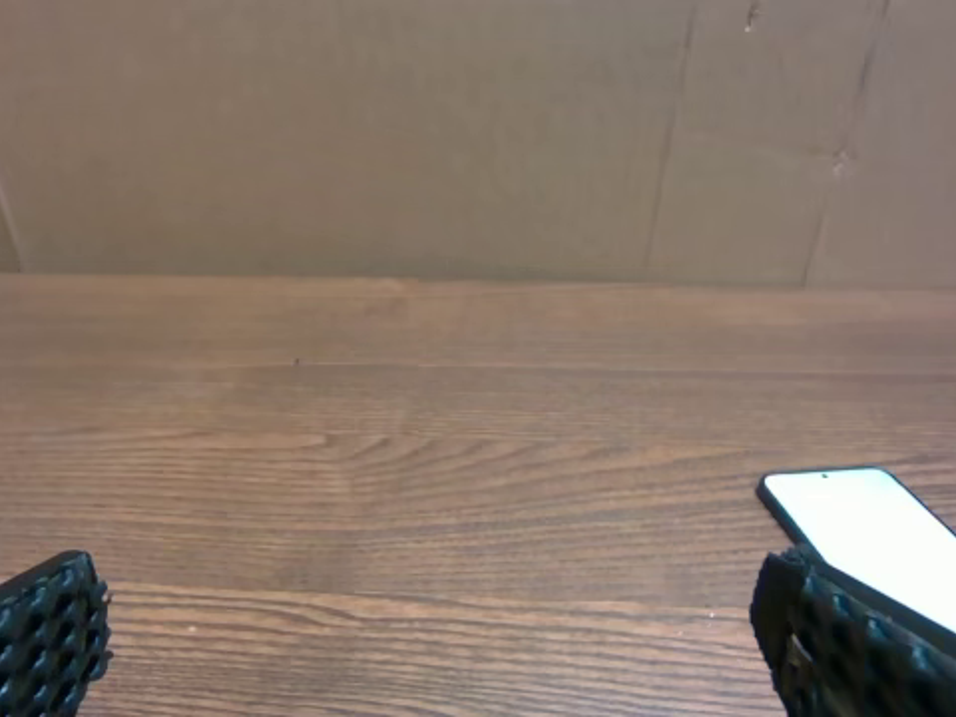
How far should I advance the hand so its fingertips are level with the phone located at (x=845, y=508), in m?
0.192 m

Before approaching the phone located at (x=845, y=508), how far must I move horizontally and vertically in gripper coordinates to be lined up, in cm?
right 21.9 cm, down 14.2 cm

